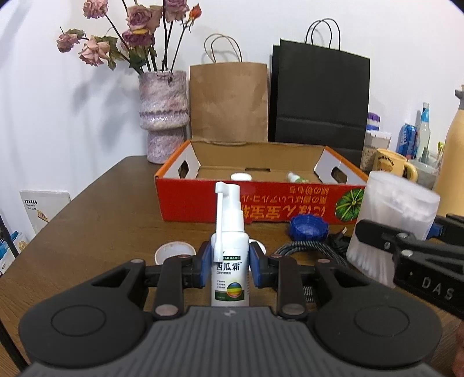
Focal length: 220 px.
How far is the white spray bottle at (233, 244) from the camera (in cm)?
14.9
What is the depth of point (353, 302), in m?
0.056
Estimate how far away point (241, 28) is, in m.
0.481
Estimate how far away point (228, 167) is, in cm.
51.4
